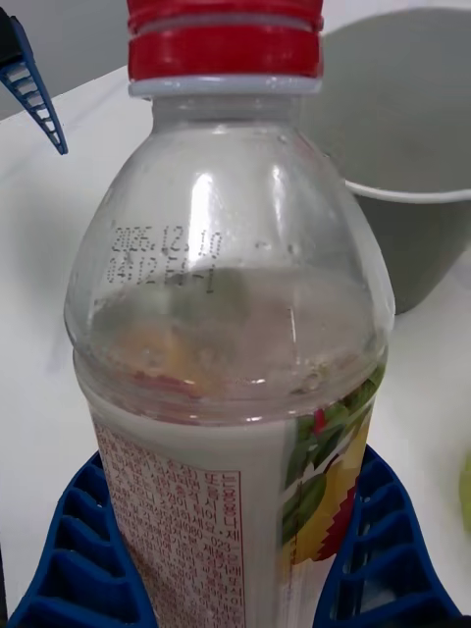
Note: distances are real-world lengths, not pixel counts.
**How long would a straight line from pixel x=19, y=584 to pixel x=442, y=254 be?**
19.3 in

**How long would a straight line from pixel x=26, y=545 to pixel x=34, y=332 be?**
9.7 in

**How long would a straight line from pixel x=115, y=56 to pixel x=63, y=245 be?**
18.1 in

